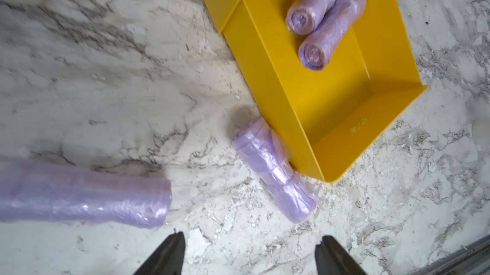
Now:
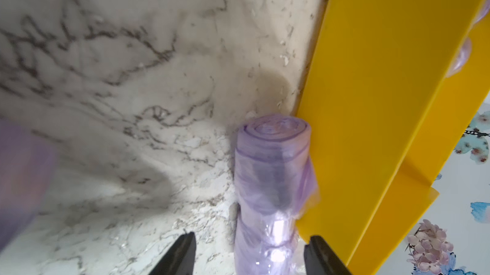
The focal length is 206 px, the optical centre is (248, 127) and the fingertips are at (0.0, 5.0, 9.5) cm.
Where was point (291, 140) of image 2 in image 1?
[248, 130]
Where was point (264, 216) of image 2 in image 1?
[266, 172]
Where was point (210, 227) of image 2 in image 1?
[254, 197]
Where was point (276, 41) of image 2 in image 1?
[226, 94]
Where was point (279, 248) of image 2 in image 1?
[288, 185]
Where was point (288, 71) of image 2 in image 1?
[242, 100]
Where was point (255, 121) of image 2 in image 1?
[238, 132]
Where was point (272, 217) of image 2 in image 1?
[270, 170]
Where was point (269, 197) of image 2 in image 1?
[260, 161]
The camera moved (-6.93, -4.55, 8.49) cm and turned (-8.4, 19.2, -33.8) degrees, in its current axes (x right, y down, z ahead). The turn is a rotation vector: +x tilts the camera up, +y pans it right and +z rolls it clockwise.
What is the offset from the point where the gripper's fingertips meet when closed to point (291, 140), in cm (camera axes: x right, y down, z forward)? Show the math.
In image 1: (248, 130)
Lens distortion: small
Without the rotation = (248, 130) rotated by (8.4, -19.2, 33.8) degrees = (187, 79)
Parallax in x = 187 - 291 = -104 px
Pixels from centre = 187 - 248 = -61 px
Depth = (focal length * move right - pixels from centre * move ahead) / parallax = (206 * (-6.93) - (-61) * 8.49) / (-104) = (-1427.58 - (-517.89)) / (-104) = -909.69 / (-104) = 8.7 cm
Right of the camera = (x - centre x) * depth / focal length = (291 - 248) * 8.7 / 206 = 1.8 cm
Down from the camera = (y - centre y) * depth / focal length = (140 - 127) * 8.7 / 206 = 0.5 cm
Offset = (right, down, depth) - fingertips = (1.8, 0.5, 8.7) - (0.0, 5.0, 9.5) = (1.8, -4.5, -0.8) cm
If I closed now, would that point be between the fingertips? no
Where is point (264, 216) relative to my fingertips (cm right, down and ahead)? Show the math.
In image 1: (266, 172)
Lens distortion: small
Without the rotation = (266, 172) rotated by (8.4, -19.2, 33.8) degrees = (180, 126)
Parallax in y = 126 - 216 = -90 px
Pixels from centre = 126 - 127 = -1 px
Depth = (focal length * move down - pixels from centre * move ahead) / parallax = (206 * (-4.55) - (-1) * 8.49) / (-90) = (-937.3 - (-8.49)) / (-90) = -928.81 / (-90) = 10.3 cm
Right of the camera ~ 0.8 cm
Down from the camera ~ 4.2 cm
Offset = (right, down, depth) - fingertips = (0.8, 4.2, 10.3) - (0.0, 5.0, 9.5) = (0.8, -0.8, 0.8) cm
If I closed now, would that point be between the fingertips? maybe
